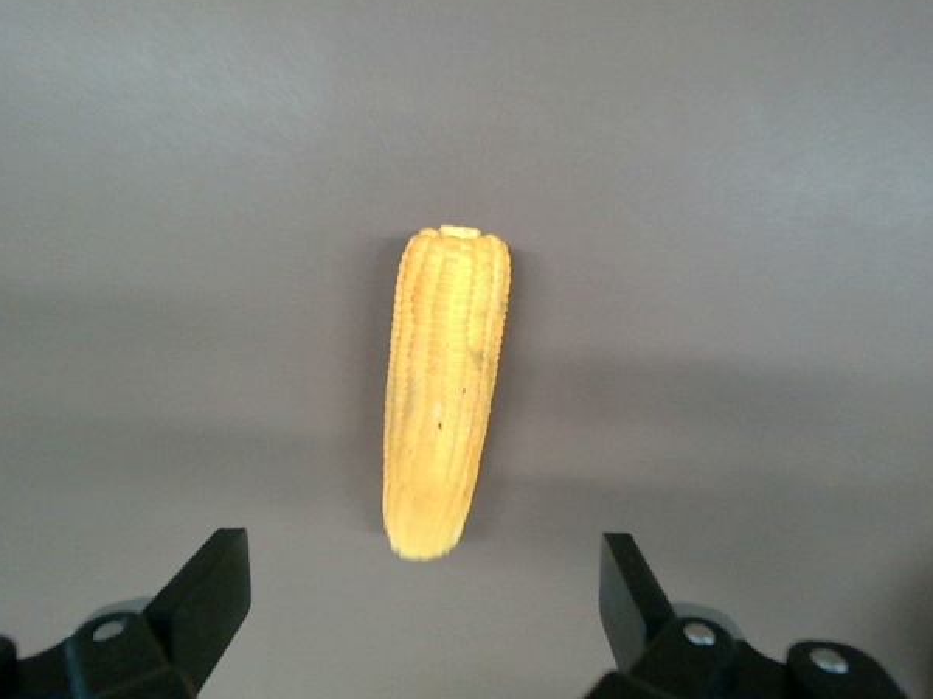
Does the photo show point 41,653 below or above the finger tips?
Below.
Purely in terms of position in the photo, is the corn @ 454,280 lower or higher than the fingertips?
Higher.
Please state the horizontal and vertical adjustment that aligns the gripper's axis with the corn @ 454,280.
Right: 0.005 meters / up: 0.069 meters.
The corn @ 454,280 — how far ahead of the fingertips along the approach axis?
0.100 meters.
